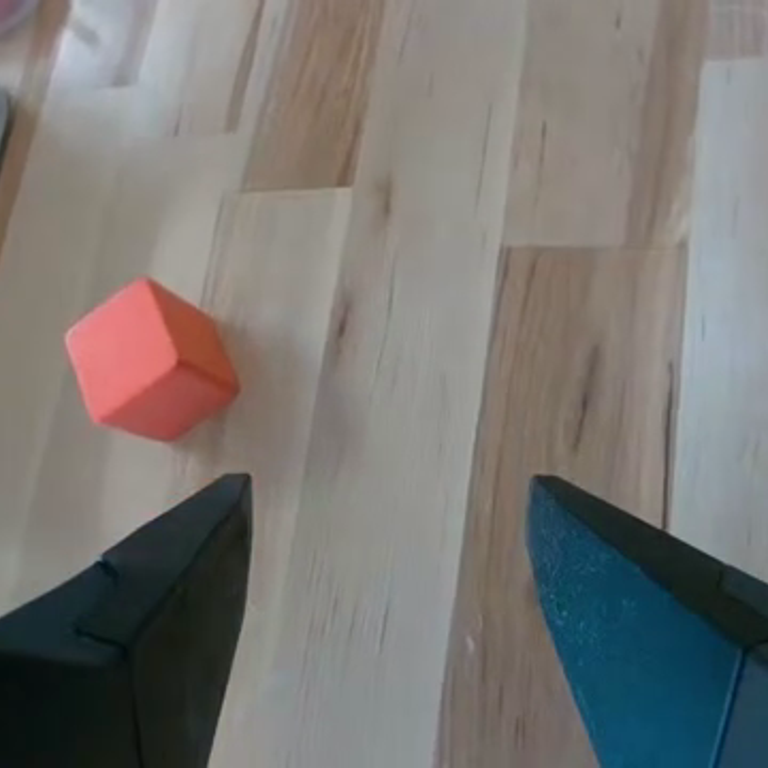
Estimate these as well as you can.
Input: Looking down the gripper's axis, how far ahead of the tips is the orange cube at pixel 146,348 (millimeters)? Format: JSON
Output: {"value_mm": 72}
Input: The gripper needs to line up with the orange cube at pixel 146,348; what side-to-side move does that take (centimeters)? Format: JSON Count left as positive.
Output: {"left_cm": 5.9}
